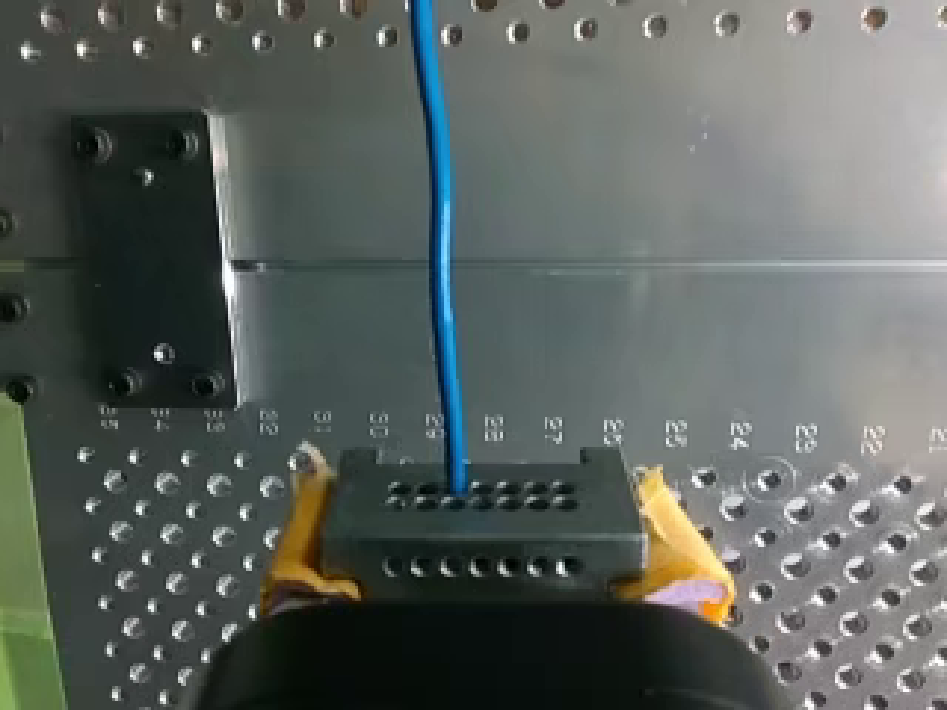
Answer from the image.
| the black plate long side | 9.8 centimeters |
